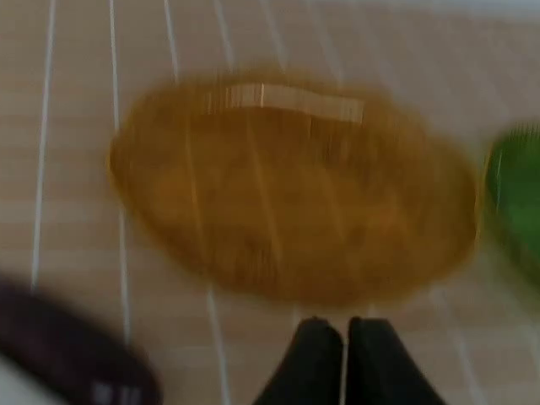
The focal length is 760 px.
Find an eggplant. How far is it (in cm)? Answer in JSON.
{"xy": [79, 362], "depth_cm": 28.3}
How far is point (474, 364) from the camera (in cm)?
36.5
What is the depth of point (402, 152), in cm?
42.7
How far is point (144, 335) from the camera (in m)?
0.339
